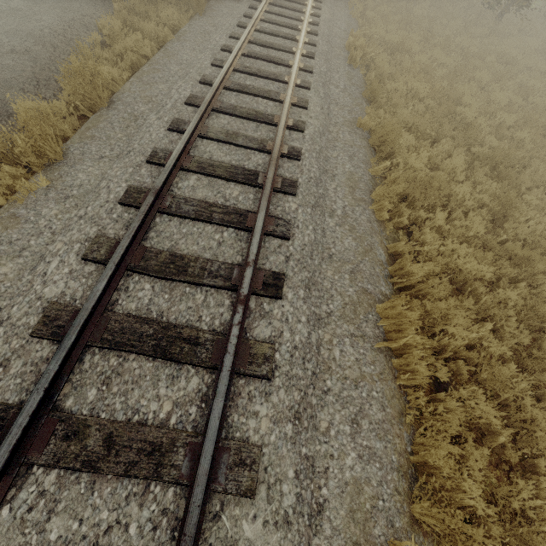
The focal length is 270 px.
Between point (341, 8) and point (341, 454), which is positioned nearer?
point (341, 454)

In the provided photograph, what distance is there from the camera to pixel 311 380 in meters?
3.12

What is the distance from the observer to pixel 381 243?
4.77 metres

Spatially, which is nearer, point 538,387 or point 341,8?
point 538,387

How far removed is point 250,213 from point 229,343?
2074mm

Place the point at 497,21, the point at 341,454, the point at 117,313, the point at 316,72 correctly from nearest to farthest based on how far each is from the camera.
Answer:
the point at 341,454, the point at 117,313, the point at 316,72, the point at 497,21

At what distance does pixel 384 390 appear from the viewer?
3270mm

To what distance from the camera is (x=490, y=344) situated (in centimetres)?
412

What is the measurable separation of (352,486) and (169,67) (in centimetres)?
869

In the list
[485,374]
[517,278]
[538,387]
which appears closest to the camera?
[485,374]

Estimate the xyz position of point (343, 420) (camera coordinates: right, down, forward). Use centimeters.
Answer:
(77, 161, 299)

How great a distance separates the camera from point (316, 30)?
914 cm

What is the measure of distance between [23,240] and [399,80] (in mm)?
10339

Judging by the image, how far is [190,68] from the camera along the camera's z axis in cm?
659

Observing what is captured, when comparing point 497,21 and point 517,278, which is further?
point 497,21

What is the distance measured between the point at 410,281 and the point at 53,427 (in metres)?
4.72

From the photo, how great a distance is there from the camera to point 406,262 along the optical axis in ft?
14.4

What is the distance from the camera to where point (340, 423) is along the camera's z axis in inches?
117

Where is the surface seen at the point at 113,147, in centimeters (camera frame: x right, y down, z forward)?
(-278, -219, 475)

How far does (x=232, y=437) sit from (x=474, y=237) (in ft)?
20.3

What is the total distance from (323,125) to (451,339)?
197 inches

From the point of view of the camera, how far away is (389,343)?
3449 mm

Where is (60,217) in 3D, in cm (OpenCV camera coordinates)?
(-295, -77, 380)
